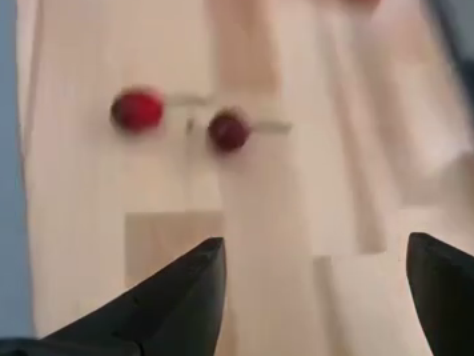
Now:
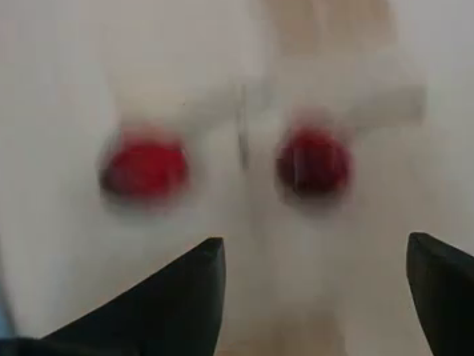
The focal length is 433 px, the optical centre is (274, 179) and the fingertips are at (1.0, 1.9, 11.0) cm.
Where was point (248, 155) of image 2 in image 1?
[192, 126]
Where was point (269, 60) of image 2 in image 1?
[212, 85]
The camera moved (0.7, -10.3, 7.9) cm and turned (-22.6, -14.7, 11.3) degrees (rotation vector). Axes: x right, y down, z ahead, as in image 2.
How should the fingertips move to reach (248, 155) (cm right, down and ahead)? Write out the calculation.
Same point in image 1: (192, 126)
Lens distortion: small
Without the rotation = (192, 126) rotated by (22.6, 14.7, -11.3) degrees = (273, -55)
Shift in y = -55 - 155 = -210 px
Pixels from centre = -55 - 179 = -234 px
Depth = (focal length · move down - pixels from centre · move ahead) / shift = (433 · (-10.3) - (-234) · 7.9) / (-210) = (-4459.9 - (-1848.6)) / (-210) = -2611.3 / (-210) = 12.4 cm
Right of the camera = (x - centre x) · depth / focal length = (248 - 274) · 12.4 / 433 = -0.7 cm
Down from the camera = (y - centre y) · depth / focal length = (155 - 179) · 12.4 / 433 = -0.7 cm
From the fingertips = (right, down, depth) - fingertips = (-0.7, -0.7, 12.4) - (1.0, 1.9, 11.0) = (-1.7, -2.6, 1.4) cm
Between the fingers? no
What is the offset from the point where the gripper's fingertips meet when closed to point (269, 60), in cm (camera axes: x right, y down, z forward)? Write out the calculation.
Same point in image 1: (212, 85)
Lens distortion: small
Without the rotation = (212, 85) rotated by (22.6, 14.7, -11.3) degrees = (284, -114)
Shift in y = -114 - 60 = -174 px
Pixels from centre = -114 - 179 = -293 px
Depth = (focal length · move down - pixels from centre · move ahead) / shift = (433 · (-10.3) - (-293) · 7.9) / (-174) = (-4459.9 - (-2314.7)) / (-174) = -2145.2 / (-174) = 12.3 cm
Right of the camera = (x - centre x) · depth / focal length = (269 - 274) · 12.3 / 433 = -0.1 cm
Down from the camera = (y - centre y) · depth / focal length = (60 - 179) · 12.3 / 433 = -3.4 cm
From the fingertips = (right, down, depth) - fingertips = (-0.1, -3.4, 12.3) - (1.0, 1.9, 11.0) = (-1.1, -5.3, 1.3) cm
Between the fingers? no
